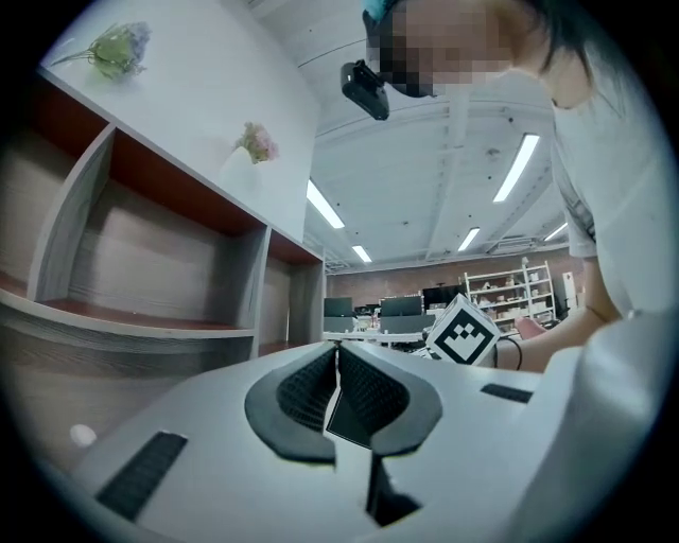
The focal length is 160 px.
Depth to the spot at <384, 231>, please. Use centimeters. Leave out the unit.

349.4

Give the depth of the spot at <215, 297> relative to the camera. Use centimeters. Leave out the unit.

30.2

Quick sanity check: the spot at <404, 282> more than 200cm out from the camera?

yes

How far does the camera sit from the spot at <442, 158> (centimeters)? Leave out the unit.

160.0

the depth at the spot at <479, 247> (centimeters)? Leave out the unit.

379.6

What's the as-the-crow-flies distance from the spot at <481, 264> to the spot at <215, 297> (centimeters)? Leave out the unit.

563.2

